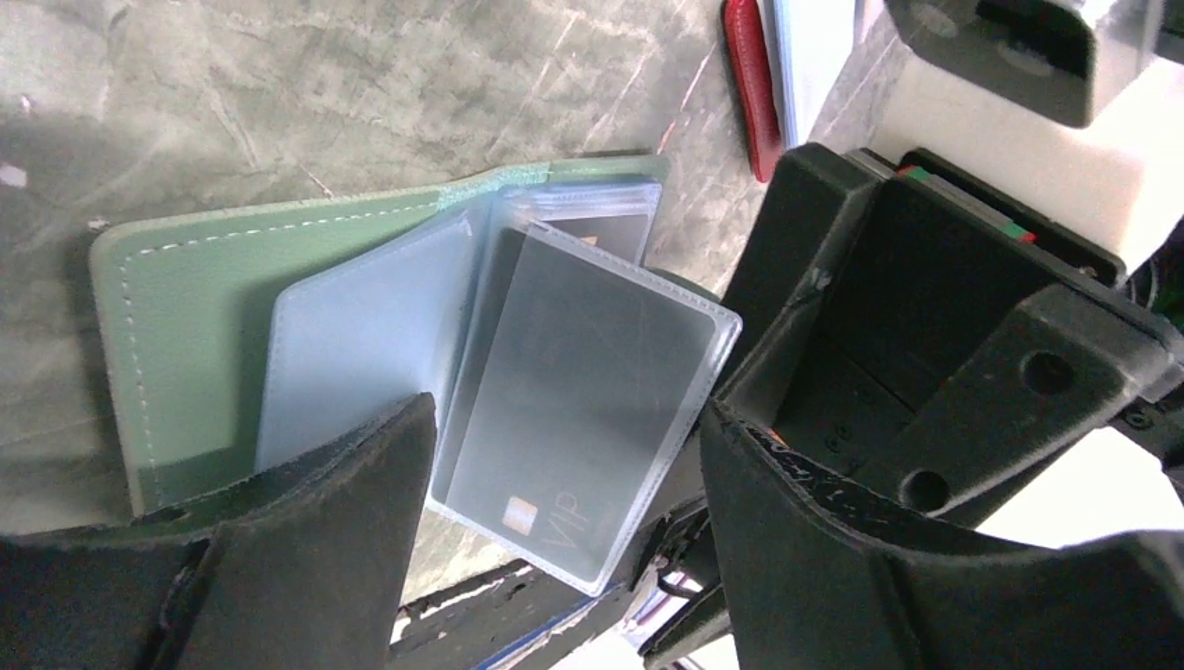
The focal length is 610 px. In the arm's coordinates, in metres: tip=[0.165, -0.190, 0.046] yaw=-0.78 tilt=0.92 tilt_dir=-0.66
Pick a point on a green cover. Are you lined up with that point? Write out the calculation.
Green cover: pixel (194, 271)
Where the gripper would land if lowered straight down: (557, 403)
Error right in the image ~ -0.048 m
Error up in the image ~ 0.055 m
Image right, in the arm's axes = (cos(yaw), sin(yaw)) = (cos(-0.78), sin(-0.78)) = (0.711, -0.703)
Image up, in the arm's axes = (-sin(yaw), cos(yaw)) = (0.703, 0.711)
Move = error right * image right + error up * image up = -0.048 * (0.711, -0.703) + 0.055 * (0.703, 0.711) = (0.005, 0.073) m
Goal = tip + move = (0.165, -0.190) + (0.005, 0.073) = (0.170, -0.117) m
Length of the move = sqrt(0.005**2 + 0.073**2) = 0.073 m
Lined up (within 0.02 m)? 0.073 >= 0.02, so no
